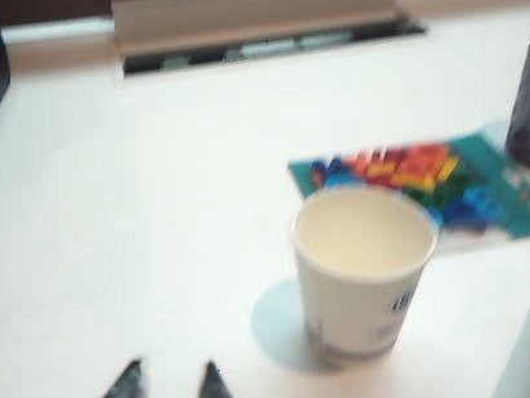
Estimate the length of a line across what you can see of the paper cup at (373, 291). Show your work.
Physical size ≈ 9.2 cm
Edge pixels: (356, 187), (383, 350)
Apparent size = sqrt((383 - 356)^2 + (350 - 187)^2) = 165 px
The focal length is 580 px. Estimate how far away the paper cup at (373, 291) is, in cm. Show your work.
Depth = focal length * physical size / apparent size = 580 * 9.2 / 165 = 32.3 cm
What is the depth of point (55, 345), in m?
0.358
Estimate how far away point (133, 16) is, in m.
0.707
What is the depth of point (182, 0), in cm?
71.1
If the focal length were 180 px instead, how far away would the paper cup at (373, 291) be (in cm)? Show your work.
Depth = focal length * physical size / apparent size = 180 * 9.2 / 165 = 10.0 cm
